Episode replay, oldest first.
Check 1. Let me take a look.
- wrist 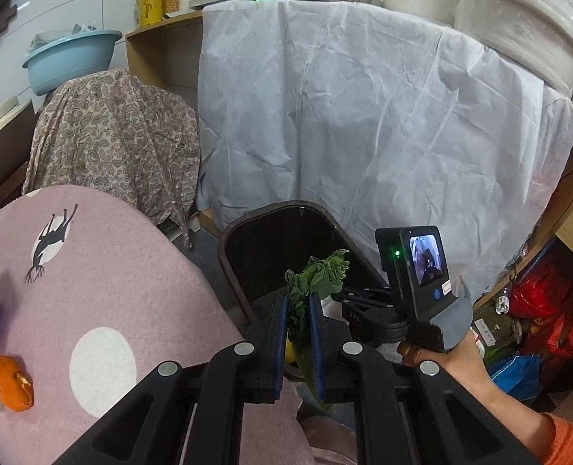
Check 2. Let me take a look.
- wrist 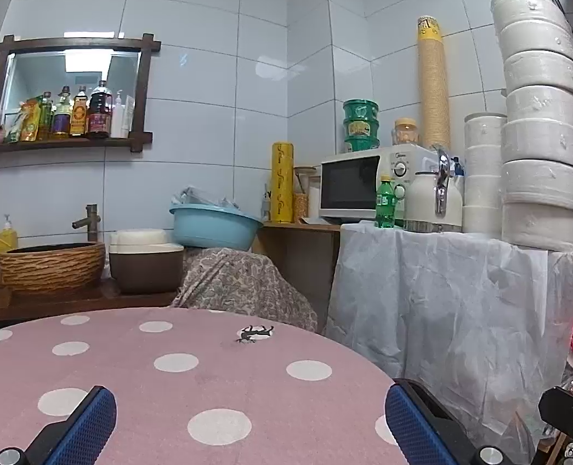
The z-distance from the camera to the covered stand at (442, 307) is 72.5 centimetres.
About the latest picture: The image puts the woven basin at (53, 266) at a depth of 78.9 centimetres.
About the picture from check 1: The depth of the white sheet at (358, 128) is 33.9 centimetres.
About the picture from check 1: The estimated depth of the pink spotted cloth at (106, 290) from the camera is 16.5 centimetres.
